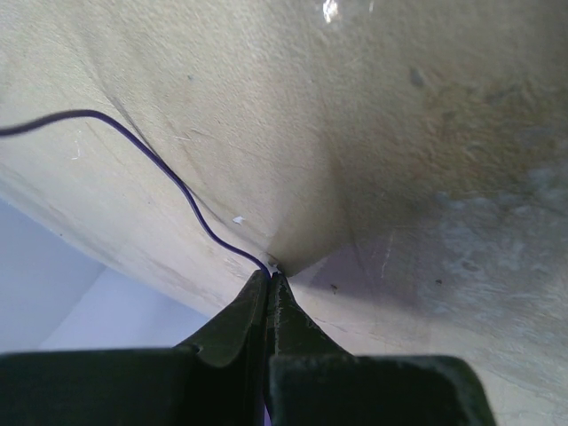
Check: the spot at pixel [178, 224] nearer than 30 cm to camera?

yes

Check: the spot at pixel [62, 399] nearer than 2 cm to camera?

no

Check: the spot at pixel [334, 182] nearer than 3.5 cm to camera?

no

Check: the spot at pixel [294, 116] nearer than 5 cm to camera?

no

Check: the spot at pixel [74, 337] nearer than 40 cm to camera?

no

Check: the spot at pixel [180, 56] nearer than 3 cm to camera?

no

